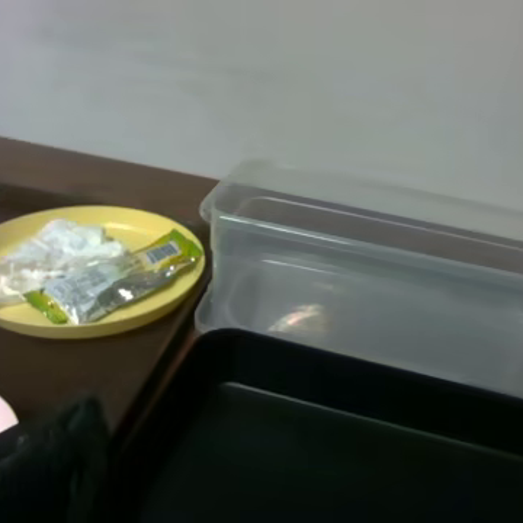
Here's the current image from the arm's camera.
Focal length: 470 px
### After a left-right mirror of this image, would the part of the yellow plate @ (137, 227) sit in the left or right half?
right

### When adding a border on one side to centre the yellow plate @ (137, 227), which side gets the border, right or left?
left

